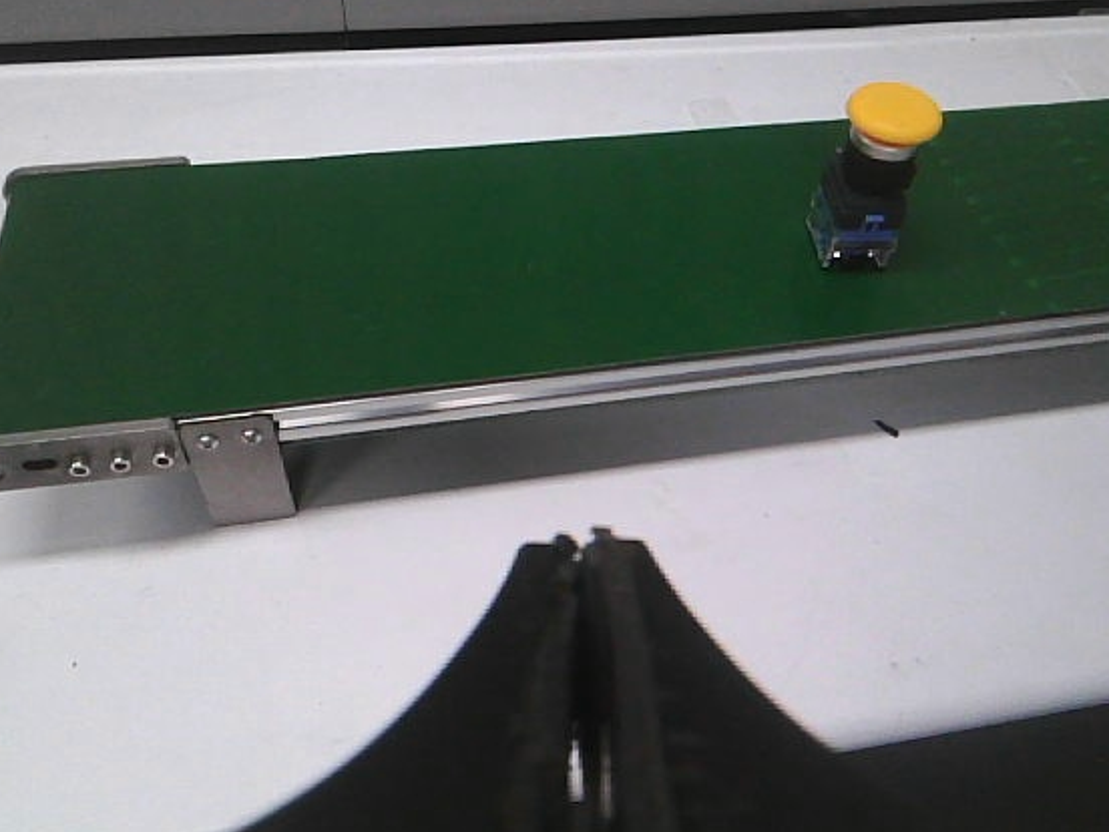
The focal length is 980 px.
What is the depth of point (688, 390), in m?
0.41
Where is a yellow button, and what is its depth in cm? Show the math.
Pixel: (893, 113)
Opposite edges: (848, 114), (941, 114)
Apparent span = 941 - 848 = 93 px
Physical span ~ 3.6 cm
Depth = focal length * physical span / apparent span = 980 * 3.6 / 93 = 37.9 cm
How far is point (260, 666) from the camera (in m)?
0.38
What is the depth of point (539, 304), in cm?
41.4
